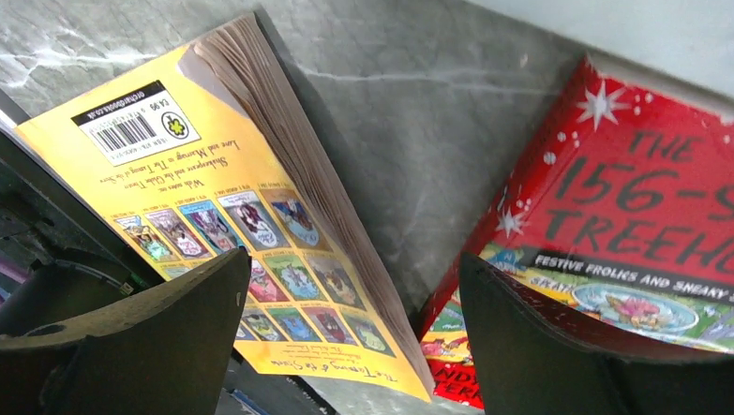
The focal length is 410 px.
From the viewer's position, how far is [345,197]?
15.8 centimetres

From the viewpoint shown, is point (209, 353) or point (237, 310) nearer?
point (209, 353)

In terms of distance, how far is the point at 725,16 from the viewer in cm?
9.3

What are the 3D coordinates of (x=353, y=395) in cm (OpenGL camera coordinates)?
(-1.0, -14.3, -30.4)

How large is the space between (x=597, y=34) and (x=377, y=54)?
0.205 feet

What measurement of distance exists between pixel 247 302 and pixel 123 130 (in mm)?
105

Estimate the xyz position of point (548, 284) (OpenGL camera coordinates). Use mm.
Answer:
(72, -30, -159)

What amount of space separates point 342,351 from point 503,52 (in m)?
0.170

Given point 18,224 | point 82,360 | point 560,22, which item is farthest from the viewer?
point 18,224

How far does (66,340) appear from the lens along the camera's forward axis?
0.213 feet

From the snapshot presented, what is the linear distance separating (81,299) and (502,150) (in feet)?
0.694

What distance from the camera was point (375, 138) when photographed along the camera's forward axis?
0.497 feet

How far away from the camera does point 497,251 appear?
0.152 meters

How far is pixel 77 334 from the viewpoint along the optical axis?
70 mm

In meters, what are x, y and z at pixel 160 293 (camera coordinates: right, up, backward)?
(-0.050, -0.021, -0.098)

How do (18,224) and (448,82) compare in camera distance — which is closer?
(448,82)

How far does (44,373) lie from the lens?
56mm

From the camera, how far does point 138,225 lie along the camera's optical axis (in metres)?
0.193

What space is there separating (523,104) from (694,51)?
0.045 m

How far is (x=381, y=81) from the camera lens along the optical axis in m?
0.136

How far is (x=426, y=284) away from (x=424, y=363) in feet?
0.135

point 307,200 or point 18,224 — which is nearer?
point 307,200

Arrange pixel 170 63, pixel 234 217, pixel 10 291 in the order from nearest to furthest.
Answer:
pixel 170 63
pixel 234 217
pixel 10 291
